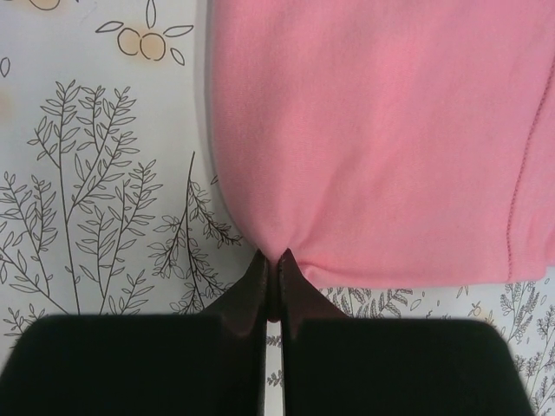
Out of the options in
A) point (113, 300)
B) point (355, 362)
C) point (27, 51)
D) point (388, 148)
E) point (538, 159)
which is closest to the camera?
point (355, 362)

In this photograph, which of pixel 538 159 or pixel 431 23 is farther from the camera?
pixel 538 159

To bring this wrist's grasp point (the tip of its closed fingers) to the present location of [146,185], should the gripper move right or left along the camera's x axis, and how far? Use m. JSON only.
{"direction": "left", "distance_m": 0.050}

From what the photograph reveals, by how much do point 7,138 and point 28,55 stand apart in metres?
0.03

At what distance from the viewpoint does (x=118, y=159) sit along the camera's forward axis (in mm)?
127

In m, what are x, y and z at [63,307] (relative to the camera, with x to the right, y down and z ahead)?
(-0.083, 0.037, 0.131)

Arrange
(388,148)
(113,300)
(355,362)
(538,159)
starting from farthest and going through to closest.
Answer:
(538,159) > (388,148) > (113,300) > (355,362)

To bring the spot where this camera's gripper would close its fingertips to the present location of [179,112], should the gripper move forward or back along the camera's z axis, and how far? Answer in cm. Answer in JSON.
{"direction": "back", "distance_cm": 1.8}

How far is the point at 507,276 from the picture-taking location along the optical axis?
0.651 feet

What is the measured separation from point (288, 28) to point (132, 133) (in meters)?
0.07

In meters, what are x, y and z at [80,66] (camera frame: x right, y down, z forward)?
(-0.069, -0.051, 0.118)

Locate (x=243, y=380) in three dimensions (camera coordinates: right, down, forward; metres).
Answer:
(-0.006, 0.027, 0.055)

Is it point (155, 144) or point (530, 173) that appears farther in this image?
point (530, 173)

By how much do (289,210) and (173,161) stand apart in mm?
50

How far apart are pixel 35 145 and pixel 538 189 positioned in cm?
24.4

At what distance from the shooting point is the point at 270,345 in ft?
0.23

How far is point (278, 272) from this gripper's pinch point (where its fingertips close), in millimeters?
32

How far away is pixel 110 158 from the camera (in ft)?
0.41

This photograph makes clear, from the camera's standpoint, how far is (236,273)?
15.1 centimetres

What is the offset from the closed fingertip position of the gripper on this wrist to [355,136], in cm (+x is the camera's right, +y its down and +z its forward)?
(3.5, -5.2, 0.0)

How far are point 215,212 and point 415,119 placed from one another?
0.10m

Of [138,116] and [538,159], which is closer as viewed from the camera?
[138,116]

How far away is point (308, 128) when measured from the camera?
0.465ft

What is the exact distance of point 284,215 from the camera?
143mm

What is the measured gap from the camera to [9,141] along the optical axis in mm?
116

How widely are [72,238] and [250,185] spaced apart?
71 mm

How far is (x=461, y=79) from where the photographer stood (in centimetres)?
16.1
